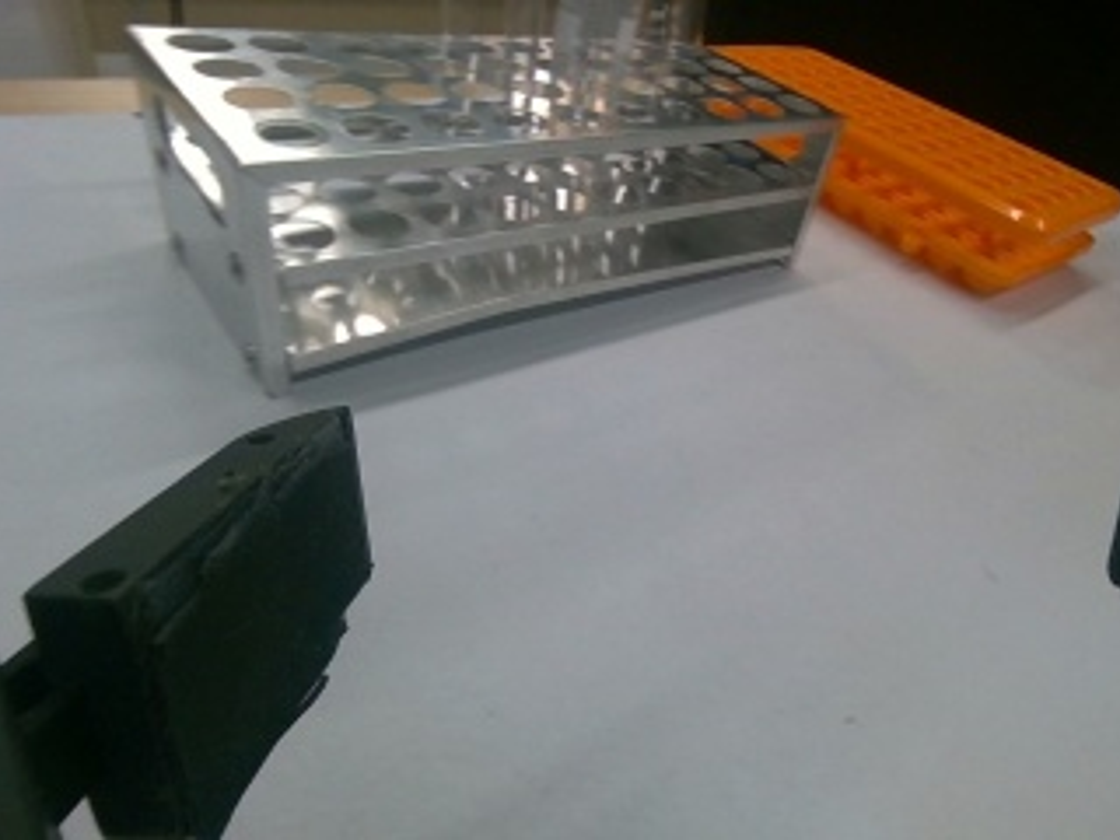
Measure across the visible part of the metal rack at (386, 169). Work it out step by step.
Real size ≈ 25.4 cm
Edge pixels: (164, 209), (801, 228)
Size in the image = √((801 - 164)² + (228 - 209)²) = 637 px
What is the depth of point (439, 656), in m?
0.17
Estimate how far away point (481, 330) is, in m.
0.27
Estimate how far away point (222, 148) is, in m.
0.19
